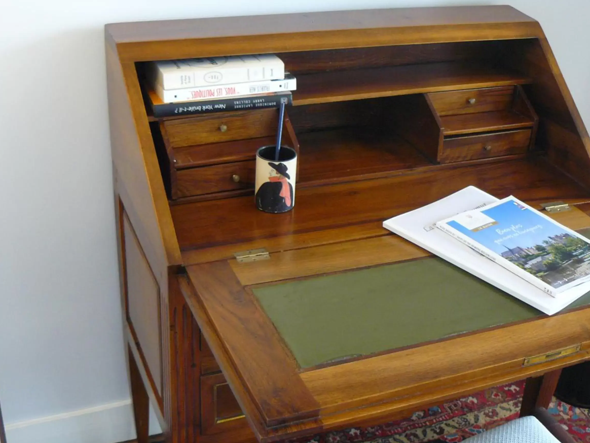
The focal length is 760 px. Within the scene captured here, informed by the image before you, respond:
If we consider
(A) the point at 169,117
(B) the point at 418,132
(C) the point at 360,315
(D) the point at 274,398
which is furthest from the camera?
(B) the point at 418,132

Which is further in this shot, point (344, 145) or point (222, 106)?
point (344, 145)

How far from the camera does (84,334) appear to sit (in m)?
1.84

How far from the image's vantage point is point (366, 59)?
164 centimetres

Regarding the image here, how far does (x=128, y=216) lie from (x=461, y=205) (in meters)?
0.68

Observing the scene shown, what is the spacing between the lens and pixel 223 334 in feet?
3.55

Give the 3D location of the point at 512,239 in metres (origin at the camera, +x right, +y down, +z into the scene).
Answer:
(0.38, 0.03, 1.32)

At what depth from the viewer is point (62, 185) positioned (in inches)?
64.7

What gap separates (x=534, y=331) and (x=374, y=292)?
25 centimetres

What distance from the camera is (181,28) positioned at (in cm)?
146

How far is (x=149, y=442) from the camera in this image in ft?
6.54

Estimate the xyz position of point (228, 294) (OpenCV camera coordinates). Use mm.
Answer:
(-102, 113, 1175)

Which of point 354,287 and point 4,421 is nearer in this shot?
point 354,287

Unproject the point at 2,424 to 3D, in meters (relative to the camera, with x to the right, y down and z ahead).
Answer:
(-0.54, 0.37, 1.41)

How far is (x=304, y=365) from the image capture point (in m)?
1.04

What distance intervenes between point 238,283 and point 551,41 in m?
1.16

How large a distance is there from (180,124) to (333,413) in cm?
65

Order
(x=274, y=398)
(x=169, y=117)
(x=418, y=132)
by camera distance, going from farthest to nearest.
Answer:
1. (x=418, y=132)
2. (x=169, y=117)
3. (x=274, y=398)

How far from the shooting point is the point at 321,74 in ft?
5.22

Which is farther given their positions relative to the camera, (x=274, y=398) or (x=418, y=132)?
(x=418, y=132)

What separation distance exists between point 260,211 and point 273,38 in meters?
0.32

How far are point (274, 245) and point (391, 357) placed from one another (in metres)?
0.34

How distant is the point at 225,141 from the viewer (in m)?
1.45
